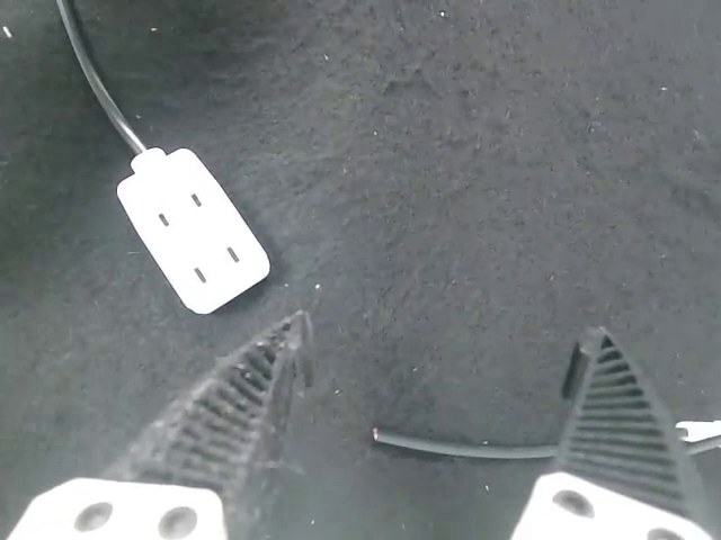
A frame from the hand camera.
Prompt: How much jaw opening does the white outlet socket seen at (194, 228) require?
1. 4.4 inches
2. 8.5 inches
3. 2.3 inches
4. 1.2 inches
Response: 4.

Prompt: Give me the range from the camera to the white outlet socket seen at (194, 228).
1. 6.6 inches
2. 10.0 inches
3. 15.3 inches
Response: 1.

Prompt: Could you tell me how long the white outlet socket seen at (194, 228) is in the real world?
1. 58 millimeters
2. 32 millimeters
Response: 1.

